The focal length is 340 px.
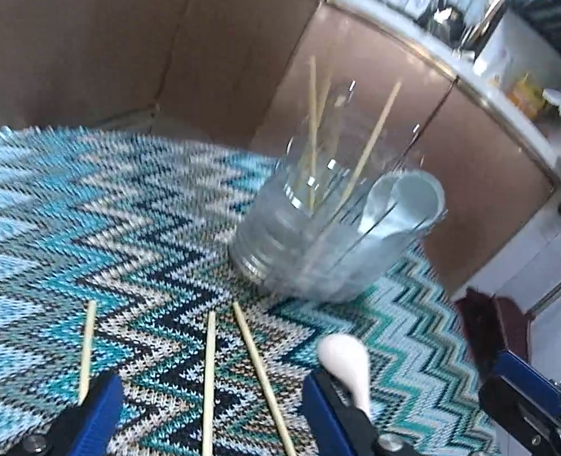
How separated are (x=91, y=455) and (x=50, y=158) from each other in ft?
1.041

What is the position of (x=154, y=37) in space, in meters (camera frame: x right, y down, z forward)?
(-0.169, -0.296, 0.429)

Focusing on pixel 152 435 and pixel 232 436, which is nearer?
pixel 152 435

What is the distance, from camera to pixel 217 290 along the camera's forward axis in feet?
0.874

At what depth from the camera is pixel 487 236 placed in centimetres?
99.9

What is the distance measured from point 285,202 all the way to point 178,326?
0.117 metres

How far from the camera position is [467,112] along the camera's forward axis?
86.8 centimetres

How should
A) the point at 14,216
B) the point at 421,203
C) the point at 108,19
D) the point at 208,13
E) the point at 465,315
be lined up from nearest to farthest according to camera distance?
the point at 14,216, the point at 421,203, the point at 108,19, the point at 208,13, the point at 465,315

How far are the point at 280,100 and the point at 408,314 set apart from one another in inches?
35.10

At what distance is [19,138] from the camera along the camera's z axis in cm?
28.2

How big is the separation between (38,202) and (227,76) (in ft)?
1.925

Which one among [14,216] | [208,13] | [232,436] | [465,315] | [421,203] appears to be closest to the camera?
[232,436]

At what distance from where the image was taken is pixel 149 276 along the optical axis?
0.801 ft

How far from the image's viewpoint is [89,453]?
63mm

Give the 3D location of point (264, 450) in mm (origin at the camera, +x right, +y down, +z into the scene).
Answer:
(-5, 146, 190)

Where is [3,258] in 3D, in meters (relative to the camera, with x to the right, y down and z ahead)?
(-0.204, 0.015, 0.191)

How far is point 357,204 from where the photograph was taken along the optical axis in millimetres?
263

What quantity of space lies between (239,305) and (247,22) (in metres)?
0.623

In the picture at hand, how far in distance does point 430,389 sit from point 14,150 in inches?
19.88

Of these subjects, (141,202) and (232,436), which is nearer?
(232,436)

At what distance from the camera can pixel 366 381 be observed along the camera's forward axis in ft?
0.829

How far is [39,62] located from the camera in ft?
0.908

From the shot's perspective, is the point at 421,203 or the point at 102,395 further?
the point at 421,203
